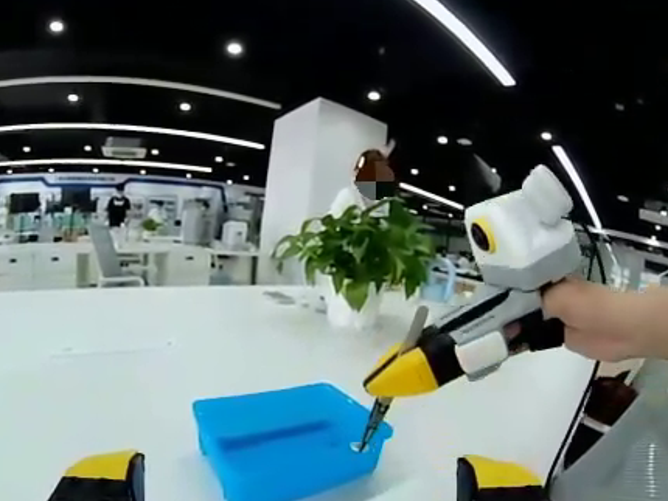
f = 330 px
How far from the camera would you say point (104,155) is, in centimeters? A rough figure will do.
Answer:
427 cm
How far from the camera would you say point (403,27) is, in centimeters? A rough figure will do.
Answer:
209 cm
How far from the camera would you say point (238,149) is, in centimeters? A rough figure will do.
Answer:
503 cm
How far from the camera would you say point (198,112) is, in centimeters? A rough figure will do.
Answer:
403 cm
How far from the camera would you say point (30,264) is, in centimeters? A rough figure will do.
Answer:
165 cm
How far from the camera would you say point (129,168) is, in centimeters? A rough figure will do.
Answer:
452 cm
